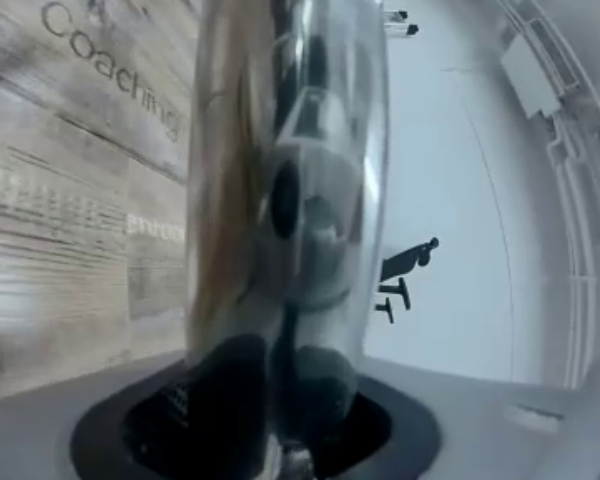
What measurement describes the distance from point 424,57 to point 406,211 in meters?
2.071

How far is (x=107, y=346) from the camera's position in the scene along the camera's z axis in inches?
5.56

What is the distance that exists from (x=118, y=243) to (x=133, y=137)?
0.104 metres

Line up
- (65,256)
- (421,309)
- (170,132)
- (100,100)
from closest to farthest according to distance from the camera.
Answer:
1. (65,256)
2. (100,100)
3. (170,132)
4. (421,309)

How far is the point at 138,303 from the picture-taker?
7.19 inches

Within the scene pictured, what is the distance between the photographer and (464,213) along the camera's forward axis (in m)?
2.521

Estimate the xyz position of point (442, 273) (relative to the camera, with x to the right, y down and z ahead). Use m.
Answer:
(1.443, 0.335, 2.460)

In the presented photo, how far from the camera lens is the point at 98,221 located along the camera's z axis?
0.479 feet

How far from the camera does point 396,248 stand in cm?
252.2

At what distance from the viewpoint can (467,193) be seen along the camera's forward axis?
2539mm

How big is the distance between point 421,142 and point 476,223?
1.036 meters

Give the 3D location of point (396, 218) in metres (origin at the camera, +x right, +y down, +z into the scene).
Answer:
(0.983, -0.212, 2.557)

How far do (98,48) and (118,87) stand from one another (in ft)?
0.129

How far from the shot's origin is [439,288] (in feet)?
8.019

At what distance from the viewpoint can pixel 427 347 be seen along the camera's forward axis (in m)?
2.374

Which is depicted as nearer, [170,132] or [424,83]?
[170,132]

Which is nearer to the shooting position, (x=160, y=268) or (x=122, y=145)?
(x=122, y=145)
